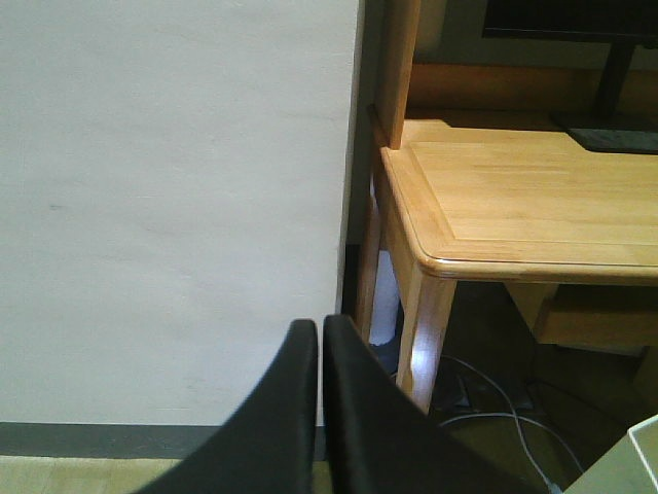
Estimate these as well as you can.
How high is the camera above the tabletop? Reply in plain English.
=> The camera is at 29.5 cm.
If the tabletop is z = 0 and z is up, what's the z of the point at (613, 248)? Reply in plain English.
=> Its height is 0.0 cm.
